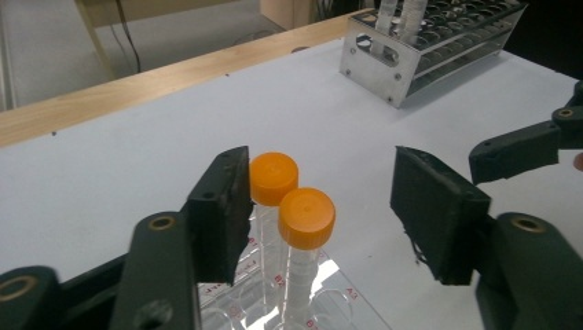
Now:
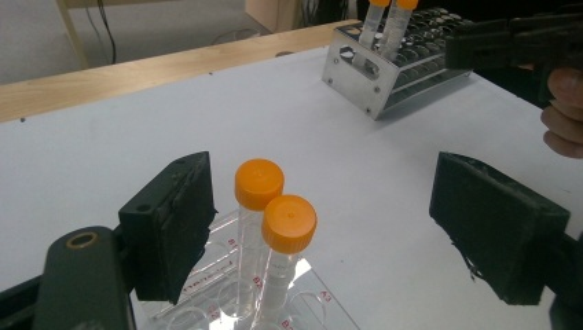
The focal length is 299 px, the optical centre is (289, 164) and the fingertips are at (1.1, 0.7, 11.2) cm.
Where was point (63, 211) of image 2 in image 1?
[93, 217]
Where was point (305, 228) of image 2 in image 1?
[323, 222]
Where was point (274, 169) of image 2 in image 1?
[287, 162]
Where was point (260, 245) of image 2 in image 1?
[281, 242]
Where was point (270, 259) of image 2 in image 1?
[290, 256]
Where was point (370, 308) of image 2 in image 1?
[401, 305]
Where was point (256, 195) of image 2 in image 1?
[270, 190]
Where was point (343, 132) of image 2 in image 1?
[364, 124]
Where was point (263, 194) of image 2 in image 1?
[277, 188]
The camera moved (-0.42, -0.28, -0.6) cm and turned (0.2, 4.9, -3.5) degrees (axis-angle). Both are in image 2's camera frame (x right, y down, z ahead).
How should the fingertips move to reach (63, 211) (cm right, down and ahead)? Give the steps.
In image 1: (93, 217)
Lens distortion: small
Corrected for the turn = (93, 217) rotated by (-0.2, -4.9, 3.5) degrees = (51, 208)
Shift in x = 51 - 63 = -12 px
Pixels from centre = 51 - 289 = -238 px
Depth = (focal length * move right - pixels from centre * move ahead) / shift = (299 * (-0.42) - (-238) * (-0.6)) / (-12) = (-125.58 - 142.8) / (-12) = -268.38 / (-12) = 22.4 cm
Right of the camera ≈ -17.1 cm
Down from the camera ≈ 3.6 cm
From the fingertips = (right, down, depth) - fingertips = (-17.1, 3.6, 22.4) - (1.1, 0.7, 11.2) = (-18.2, 2.9, 11.2) cm
Between the fingers? no
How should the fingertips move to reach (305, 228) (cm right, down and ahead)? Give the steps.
In image 1: (323, 222)
Lens distortion: small
Corrected for the turn = (323, 222) rotated by (-0.2, -4.9, 3.5) degrees = (294, 224)
Shift in x = 294 - 305 = -11 px
Pixels from centre = 294 - 289 = 5 px
Depth = (focal length * move right - pixels from centre * move ahead) / shift = (299 * (-0.42) - 5 * (-0.6)) / (-11) = (-125.58 - (-3)) / (-11) = -122.58 / (-11) = 11.1 cm
Right of the camera = (x - centre x) * depth / focal length = (305 - 289) * 11.1 / 299 = 0.6 cm
Down from the camera = (y - centre y) * depth / focal length = (228 - 164) * 11.1 / 299 = 2.4 cm
From the fingertips = (right, down, depth) - fingertips = (0.6, 2.4, 11.1) - (1.1, 0.7, 11.2) = (-0.5, 1.7, -0.1) cm
Between the fingers? maybe
